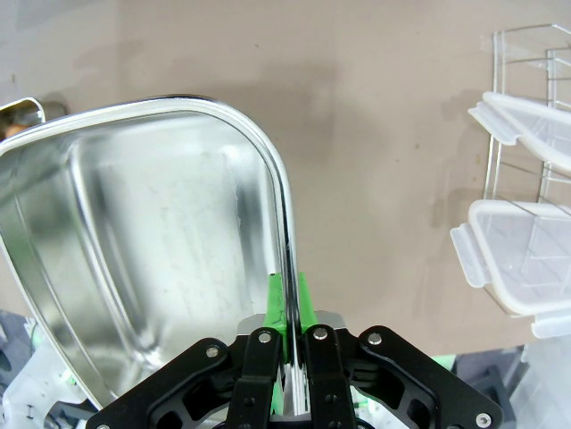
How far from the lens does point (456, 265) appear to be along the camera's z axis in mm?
366

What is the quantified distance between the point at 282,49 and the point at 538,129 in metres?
0.31

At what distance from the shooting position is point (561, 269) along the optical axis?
26.2 cm

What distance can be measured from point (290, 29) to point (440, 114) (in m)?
0.18

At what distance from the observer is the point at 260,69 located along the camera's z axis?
30.2cm

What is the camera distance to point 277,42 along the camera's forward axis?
29.2 cm

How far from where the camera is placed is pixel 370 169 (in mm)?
333

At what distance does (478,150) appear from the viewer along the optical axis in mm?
316

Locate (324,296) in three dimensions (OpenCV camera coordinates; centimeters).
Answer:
(4.7, 9.2, 38.9)

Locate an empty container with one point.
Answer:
[153, 242]

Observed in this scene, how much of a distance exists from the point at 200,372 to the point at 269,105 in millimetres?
277

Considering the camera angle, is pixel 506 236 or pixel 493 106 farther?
pixel 506 236

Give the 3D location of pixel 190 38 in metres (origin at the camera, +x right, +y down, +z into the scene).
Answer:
(-0.099, -0.190, 0.292)

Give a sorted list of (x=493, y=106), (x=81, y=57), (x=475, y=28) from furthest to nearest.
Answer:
1. (x=81, y=57)
2. (x=475, y=28)
3. (x=493, y=106)

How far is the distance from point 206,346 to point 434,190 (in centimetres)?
31.2

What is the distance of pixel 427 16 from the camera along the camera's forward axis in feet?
0.89

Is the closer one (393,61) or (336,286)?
(393,61)

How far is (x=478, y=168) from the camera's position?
32.3 cm
